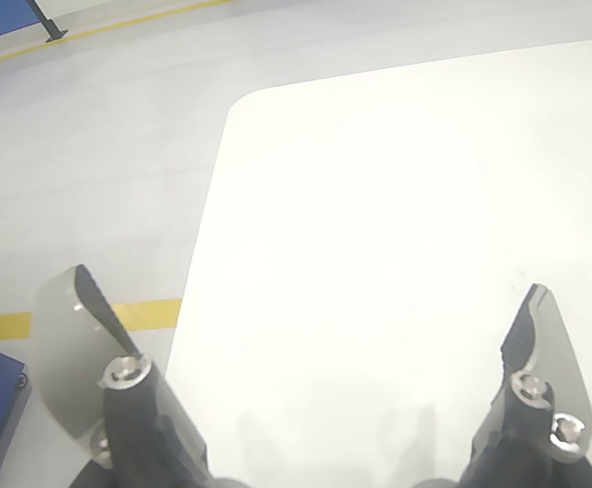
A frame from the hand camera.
Between the spot at pixel (x=90, y=339) and the spot at pixel (x=346, y=421), the lens is nearest to the spot at pixel (x=90, y=339).
Between the spot at pixel (x=97, y=87) and the spot at pixel (x=354, y=185), the lens is nearest to the spot at pixel (x=354, y=185).
Between the spot at pixel (x=44, y=142) and the spot at pixel (x=3, y=54), the lens is nearest to the spot at pixel (x=44, y=142).
The spot at pixel (x=224, y=434) sits 0.272 metres from the camera.
Taking depth into account, the spot at pixel (x=354, y=185) and the spot at pixel (x=44, y=142) are 2.381 metres apart.
